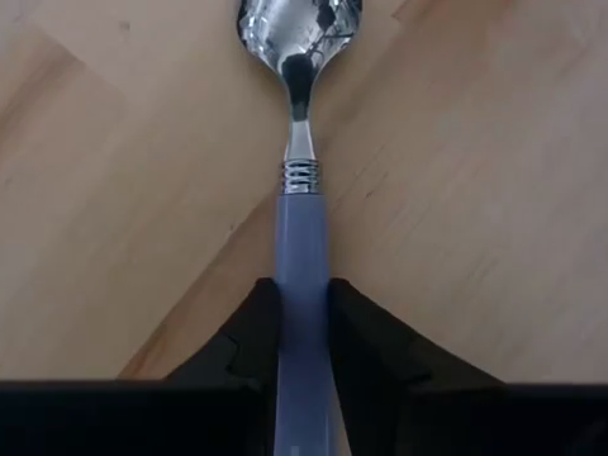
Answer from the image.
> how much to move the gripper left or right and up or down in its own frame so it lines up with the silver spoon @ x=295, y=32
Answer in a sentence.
It's 0.2 inches left and 2.6 inches up.
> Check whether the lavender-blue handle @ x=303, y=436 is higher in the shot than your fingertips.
No.
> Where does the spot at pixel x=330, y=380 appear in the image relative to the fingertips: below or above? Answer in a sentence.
In the image, the spot at pixel x=330, y=380 is below the fingertips.
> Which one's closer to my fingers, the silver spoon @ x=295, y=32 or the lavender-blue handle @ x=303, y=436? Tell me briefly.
Should be the lavender-blue handle.
